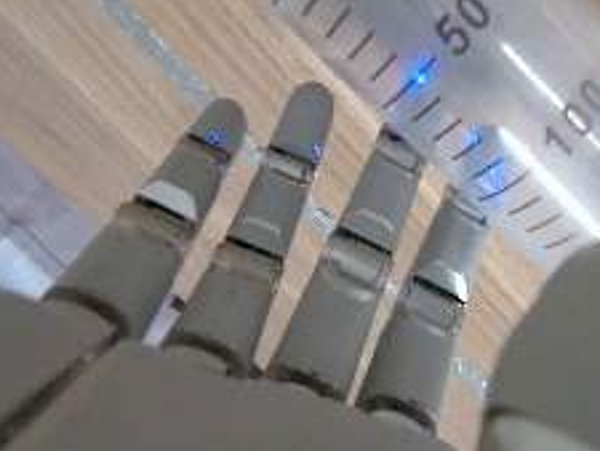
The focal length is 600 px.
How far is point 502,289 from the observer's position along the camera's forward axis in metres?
0.256

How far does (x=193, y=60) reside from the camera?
0.879 ft

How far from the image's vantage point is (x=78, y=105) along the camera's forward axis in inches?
14.35

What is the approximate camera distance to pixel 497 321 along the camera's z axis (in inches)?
10.90

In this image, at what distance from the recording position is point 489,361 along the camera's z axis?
0.309 m

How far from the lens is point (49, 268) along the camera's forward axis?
485 millimetres
